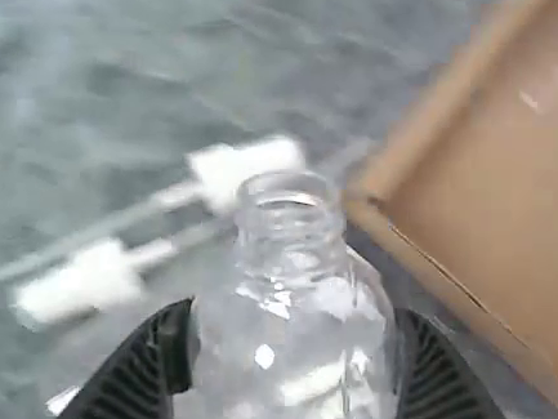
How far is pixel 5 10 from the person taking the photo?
23.8cm

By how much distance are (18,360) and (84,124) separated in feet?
0.312

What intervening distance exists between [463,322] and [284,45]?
5.57 inches

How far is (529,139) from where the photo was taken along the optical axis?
273mm

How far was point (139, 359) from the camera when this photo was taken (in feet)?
0.367

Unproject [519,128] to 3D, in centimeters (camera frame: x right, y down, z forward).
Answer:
(11.5, -3.9, 27.3)

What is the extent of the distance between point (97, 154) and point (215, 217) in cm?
5.3

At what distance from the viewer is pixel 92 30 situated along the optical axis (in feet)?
0.791

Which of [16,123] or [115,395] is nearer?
[115,395]

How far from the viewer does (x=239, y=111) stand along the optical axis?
9.66 inches

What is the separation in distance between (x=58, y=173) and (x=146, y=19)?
0.234 feet

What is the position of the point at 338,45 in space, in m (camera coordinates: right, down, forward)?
(0.026, -0.070, 0.252)

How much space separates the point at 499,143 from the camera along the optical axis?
0.272m

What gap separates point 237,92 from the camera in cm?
24.6

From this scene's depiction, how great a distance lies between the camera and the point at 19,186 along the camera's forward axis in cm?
23.4

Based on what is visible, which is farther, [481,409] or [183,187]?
[183,187]

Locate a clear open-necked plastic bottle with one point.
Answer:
[288,258]
